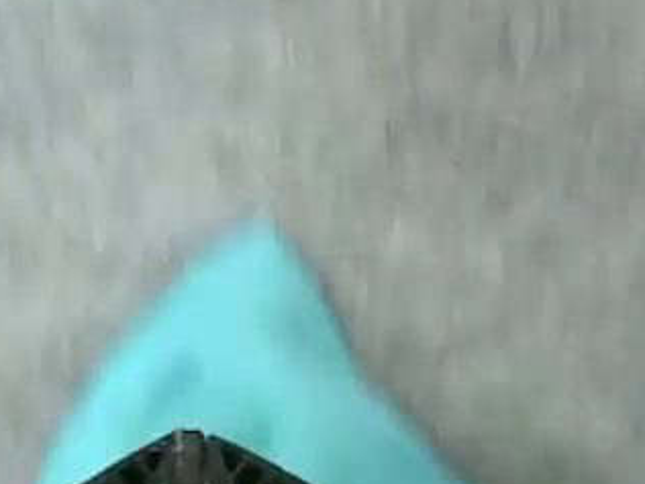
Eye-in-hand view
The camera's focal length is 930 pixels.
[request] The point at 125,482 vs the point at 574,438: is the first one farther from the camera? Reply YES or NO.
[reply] NO.
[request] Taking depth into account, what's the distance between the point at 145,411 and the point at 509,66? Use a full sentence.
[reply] The distance from the point at 145,411 to the point at 509,66 is 103 millimetres.
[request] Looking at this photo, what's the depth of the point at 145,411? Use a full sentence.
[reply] The photo places the point at 145,411 at a depth of 189 millimetres.
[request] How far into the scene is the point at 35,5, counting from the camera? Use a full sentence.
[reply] The range from the camera to the point at 35,5 is 178 millimetres.
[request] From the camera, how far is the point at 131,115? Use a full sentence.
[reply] The point at 131,115 is at a depth of 184 millimetres.
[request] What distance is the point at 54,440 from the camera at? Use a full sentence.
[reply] The camera is separated from the point at 54,440 by 192 millimetres.
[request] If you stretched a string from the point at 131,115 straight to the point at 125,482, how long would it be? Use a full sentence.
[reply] The point at 131,115 and the point at 125,482 are 90 millimetres apart.
